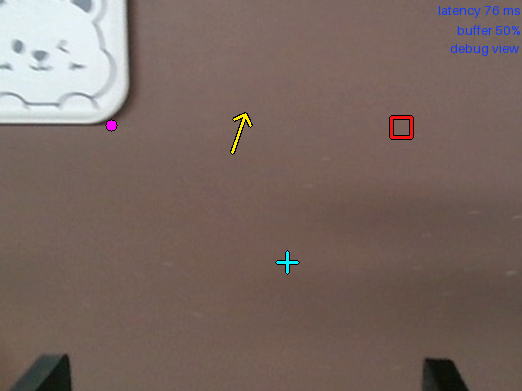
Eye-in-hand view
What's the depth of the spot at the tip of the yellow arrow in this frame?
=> Estimated at 485 mm.
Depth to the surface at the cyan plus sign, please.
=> 506 mm or so.
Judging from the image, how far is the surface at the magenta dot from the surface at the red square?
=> 237 mm or so.
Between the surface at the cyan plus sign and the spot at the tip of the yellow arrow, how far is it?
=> Roughly 129 mm in a straight line.
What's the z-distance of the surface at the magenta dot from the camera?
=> 491 mm from the camera.
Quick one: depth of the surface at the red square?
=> Looks like 482 mm.
